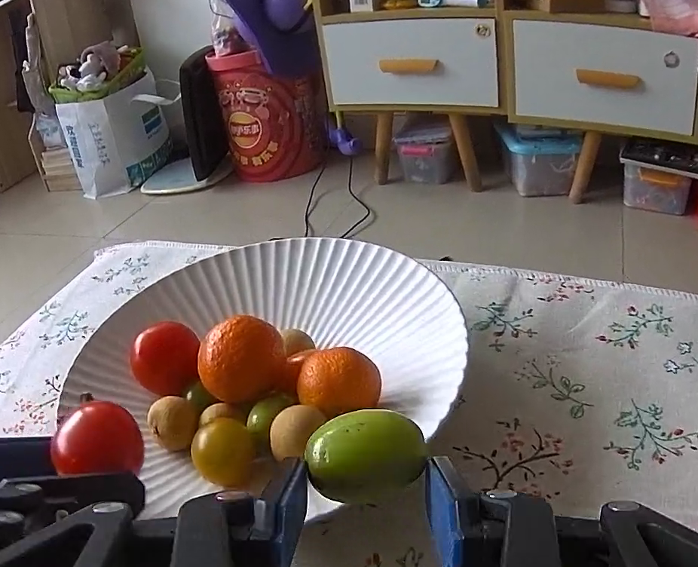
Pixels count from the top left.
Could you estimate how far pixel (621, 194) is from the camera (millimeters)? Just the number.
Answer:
1110
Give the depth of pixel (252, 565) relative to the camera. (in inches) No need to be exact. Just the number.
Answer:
3
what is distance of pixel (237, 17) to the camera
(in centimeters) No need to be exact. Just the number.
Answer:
113
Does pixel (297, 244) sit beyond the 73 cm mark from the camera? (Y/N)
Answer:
N
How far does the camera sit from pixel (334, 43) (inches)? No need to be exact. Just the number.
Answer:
43
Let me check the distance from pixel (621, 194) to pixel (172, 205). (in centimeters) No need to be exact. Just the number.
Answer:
107
